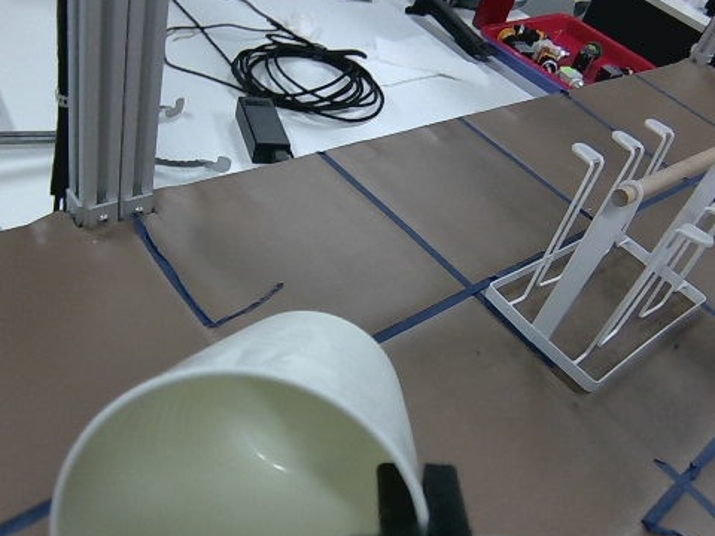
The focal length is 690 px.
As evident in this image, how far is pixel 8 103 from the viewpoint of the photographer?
0.80 m

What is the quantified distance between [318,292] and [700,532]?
35.4cm

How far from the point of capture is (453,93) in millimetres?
1116

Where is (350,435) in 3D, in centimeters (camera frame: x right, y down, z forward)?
(-0.2, 5.0, 20.9)

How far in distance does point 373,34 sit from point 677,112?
0.53 meters

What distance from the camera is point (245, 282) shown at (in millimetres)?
583

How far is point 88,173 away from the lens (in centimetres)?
53.4

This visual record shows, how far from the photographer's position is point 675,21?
71.21 inches

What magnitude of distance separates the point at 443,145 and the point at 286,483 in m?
0.67

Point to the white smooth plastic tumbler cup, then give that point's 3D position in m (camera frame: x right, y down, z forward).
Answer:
[243,471], at (-0.034, 0.061, 0.208)

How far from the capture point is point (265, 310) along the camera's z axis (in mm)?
567

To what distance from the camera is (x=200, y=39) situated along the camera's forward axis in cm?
102.3

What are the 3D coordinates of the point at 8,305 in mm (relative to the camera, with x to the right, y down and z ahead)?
(-251, 27, 503)

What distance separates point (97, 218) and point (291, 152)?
1.125ft

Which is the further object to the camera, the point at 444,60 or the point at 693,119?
the point at 444,60

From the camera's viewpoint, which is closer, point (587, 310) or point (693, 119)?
point (587, 310)

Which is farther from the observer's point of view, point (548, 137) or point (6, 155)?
point (548, 137)

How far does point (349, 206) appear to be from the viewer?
2.288ft
